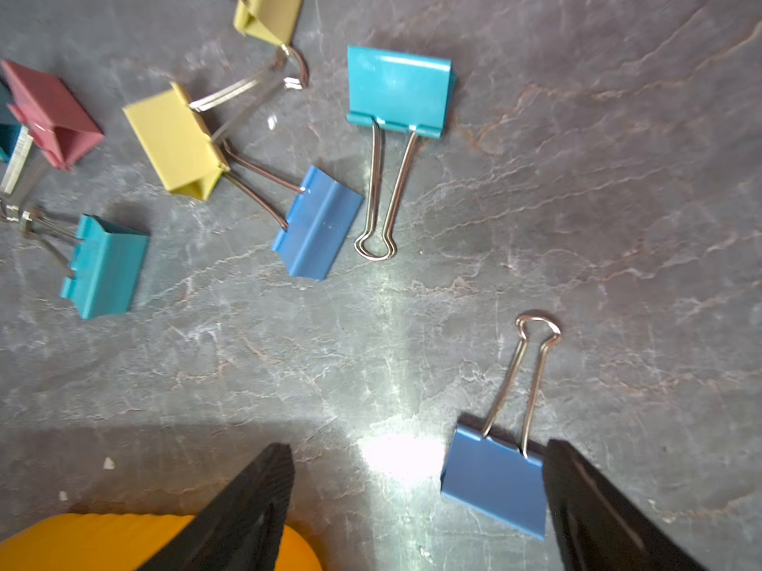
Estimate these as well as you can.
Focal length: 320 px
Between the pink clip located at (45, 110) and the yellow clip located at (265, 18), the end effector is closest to the yellow clip.
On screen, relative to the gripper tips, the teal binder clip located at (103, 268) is higher.
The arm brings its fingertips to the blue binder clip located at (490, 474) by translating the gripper 39mm right, 69mm down and 44mm forward.
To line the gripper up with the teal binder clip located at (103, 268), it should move 183mm left and 11mm up.
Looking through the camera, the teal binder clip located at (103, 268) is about 188mm away.
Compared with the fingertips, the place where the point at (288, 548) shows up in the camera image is lower.
